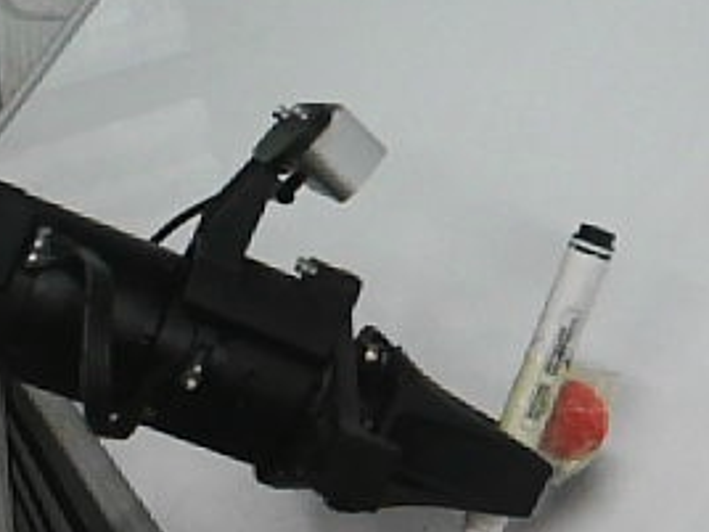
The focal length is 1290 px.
the spot at [128, 173] distance to camera	778 mm
the marker located at [554, 345] distance to camera	436 mm
the spot at [493, 14] distance to camera	611 mm
